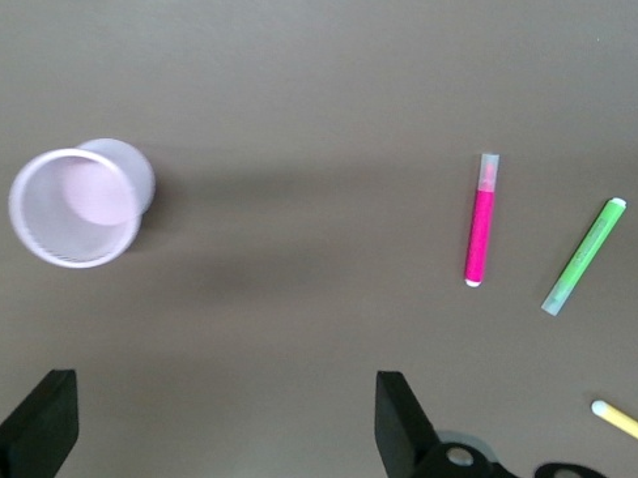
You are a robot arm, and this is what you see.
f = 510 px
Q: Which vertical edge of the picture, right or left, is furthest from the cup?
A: Right
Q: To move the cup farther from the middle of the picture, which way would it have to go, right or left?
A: Left
